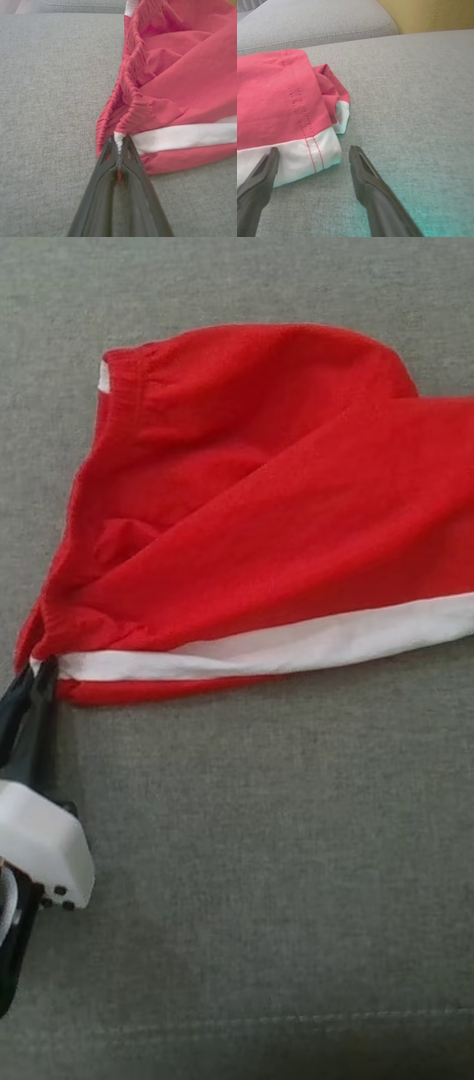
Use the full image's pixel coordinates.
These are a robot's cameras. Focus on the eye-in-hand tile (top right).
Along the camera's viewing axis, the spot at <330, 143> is 9.9 centimetres out.
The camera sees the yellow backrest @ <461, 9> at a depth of 41.6 centimetres.
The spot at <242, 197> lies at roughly 6.2 centimetres from the camera.
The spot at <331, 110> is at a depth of 12.1 centimetres.
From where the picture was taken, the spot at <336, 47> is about 26.8 centimetres away.
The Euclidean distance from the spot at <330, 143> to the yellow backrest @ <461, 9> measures 44.2 centimetres.
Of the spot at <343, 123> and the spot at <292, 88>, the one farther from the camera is the spot at <343, 123>.
